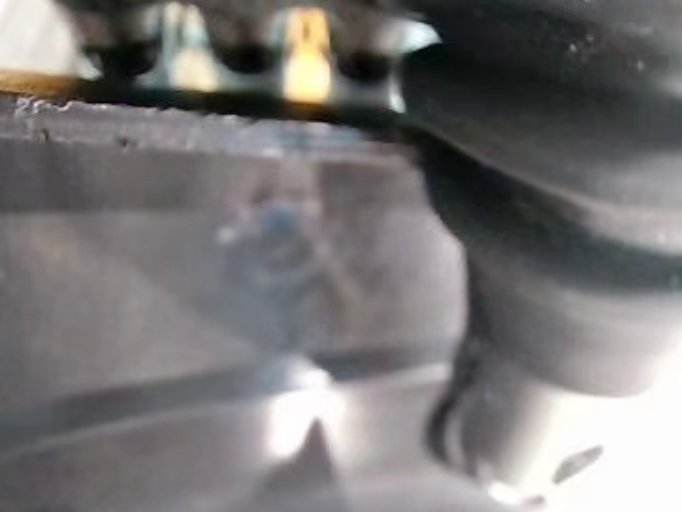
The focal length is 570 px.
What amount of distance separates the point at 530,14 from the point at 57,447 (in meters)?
0.10

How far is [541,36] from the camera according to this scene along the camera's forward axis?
5.8cm

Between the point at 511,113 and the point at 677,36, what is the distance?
15 mm

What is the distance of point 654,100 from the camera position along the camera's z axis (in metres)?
0.06

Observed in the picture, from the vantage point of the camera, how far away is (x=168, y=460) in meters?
0.10

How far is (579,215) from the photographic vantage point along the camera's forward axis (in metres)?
0.07

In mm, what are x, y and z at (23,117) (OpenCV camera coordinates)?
(-47, -21, 83)

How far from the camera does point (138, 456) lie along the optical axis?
10.2cm

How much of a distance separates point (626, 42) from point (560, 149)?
0.01 m

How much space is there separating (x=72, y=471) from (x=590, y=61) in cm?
10.2

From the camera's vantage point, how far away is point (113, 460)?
0.330ft

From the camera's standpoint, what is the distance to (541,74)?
0.06 metres

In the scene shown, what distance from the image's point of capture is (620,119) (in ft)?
0.19

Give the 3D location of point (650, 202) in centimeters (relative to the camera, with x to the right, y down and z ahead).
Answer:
(2.9, -0.5, 5.9)

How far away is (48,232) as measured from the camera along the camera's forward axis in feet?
0.29

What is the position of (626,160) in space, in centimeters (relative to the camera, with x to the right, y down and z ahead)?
(2.6, -0.8, 5.7)
